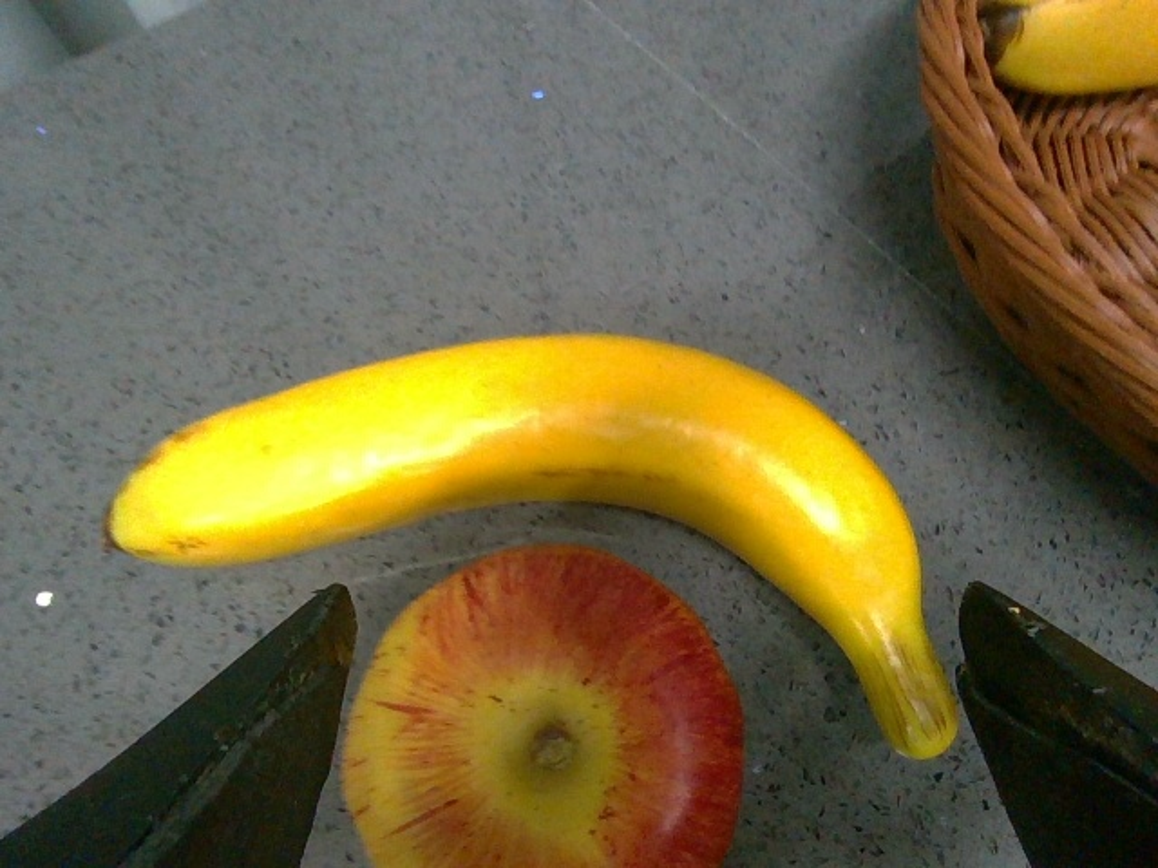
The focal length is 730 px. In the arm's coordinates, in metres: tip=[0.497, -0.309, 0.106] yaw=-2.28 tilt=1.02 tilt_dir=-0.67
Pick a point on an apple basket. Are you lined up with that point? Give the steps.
Apple basket: at (1043, 293)
Spot straight below the gripper: (637, 620)
Offset right in the image ≈ 0.084 m
Offset up in the image ≈ 0.068 m
Image right, in the arm's axes = (cos(yaw), sin(yaw)) = (cos(-2.28), sin(-2.28)) = (-0.651, -0.759)
Image up, in the arm's axes = (-sin(yaw), cos(yaw)) = (0.759, -0.651)
Move = offset right * image right + offset up * image up = 0.084 * (-0.651, -0.759) + 0.068 * (0.759, -0.651) = (-0.003, -0.108) m
Target = tip + move = (0.497, -0.309) + (-0.003, -0.108) = (0.494, -0.417) m
Length of the move = sqrt((-0.003)^2 + (-0.108)^2) = 0.108 m
Lined up (within 0.02 m)? 0.108 >= 0.02, so no
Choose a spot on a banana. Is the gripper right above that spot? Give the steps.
Banana: at (664, 429)
Spot straight below the gripper: (637, 620)
Offset right in the image ≈ 0.008 m
Offset up in the image ≈ 0.046 m
Image right, in the arm's axes = (cos(yaw), sin(yaw)) = (cos(-2.28), sin(-2.28)) = (-0.651, -0.759)
Image up, in the arm's axes = (-sin(yaw), cos(yaw)) = (0.759, -0.651)
Move = offset right * image right + offset up * image up = 0.008 * (-0.651, -0.759) + 0.046 * (0.759, -0.651) = (0.030, -0.036) m
Target = tip + move = (0.497, -0.309) + (0.030, -0.036) = (0.527, -0.345) m
Length of the move = sqrt(0.030^2 + (-0.036)^2) = 0.047 m
Lined up (within 0.02 m)? 0.047 >= 0.02, so no
